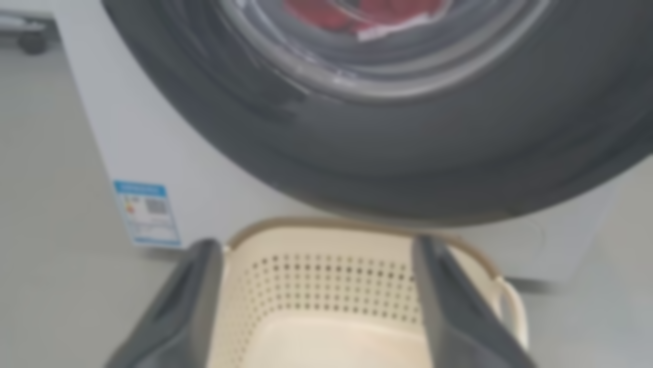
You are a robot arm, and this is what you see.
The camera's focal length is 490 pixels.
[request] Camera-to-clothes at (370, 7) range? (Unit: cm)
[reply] 47.1cm.
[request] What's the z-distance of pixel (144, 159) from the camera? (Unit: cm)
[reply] 54.5cm.
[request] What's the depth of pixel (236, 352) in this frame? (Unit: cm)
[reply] 51.5cm.
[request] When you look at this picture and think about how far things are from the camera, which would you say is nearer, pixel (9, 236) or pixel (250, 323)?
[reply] Pixel (250, 323).
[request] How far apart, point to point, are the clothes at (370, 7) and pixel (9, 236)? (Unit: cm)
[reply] 58.5cm.
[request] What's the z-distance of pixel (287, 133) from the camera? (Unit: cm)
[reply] 43.4cm.
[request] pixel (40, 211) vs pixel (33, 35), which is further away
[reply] Pixel (33, 35).
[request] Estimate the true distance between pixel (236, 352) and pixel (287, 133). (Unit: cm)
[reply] 24.7cm.
